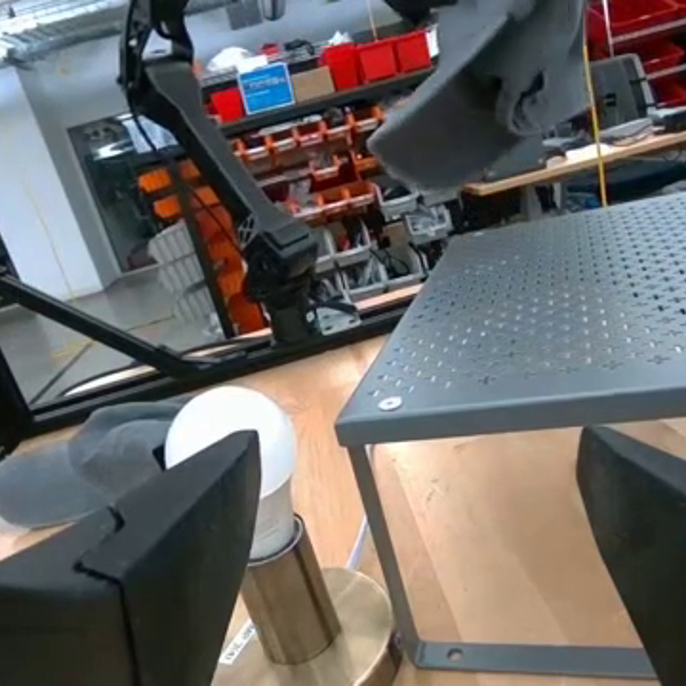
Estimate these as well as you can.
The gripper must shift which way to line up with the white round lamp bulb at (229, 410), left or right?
left
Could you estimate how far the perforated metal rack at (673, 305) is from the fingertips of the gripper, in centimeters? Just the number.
20.8
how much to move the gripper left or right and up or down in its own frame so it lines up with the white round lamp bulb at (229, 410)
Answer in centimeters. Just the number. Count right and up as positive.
-6.6, -6.6
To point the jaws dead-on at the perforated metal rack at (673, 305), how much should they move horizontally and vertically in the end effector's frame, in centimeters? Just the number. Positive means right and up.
12.9, -2.1
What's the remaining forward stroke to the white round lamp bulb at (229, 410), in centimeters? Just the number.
15.1
